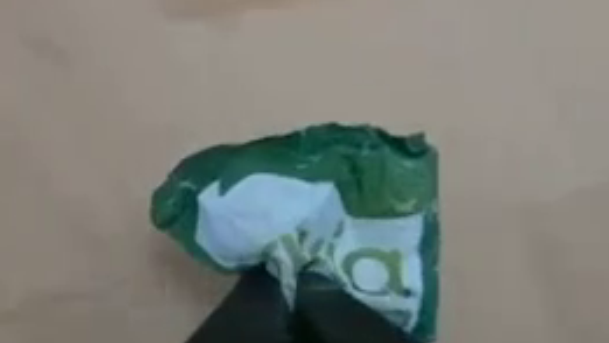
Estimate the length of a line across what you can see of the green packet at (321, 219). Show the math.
Real size ≈ 4.3 cm
Edge pixels: (156, 189), (436, 240)
Size in pixels = √((436 - 156)² + (240 - 189)²) = 285 px
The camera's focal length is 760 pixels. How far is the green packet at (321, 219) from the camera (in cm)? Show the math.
Depth = focal length · real size / size in pixels = 760 · 4.3 / 285 = 11.5 cm
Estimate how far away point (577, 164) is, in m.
0.137
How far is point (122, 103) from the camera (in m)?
0.136
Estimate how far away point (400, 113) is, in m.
0.139
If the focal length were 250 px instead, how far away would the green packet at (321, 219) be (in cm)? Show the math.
Depth = focal length · real size / size in pixels = 250 · 4.3 / 285 = 3.8 cm
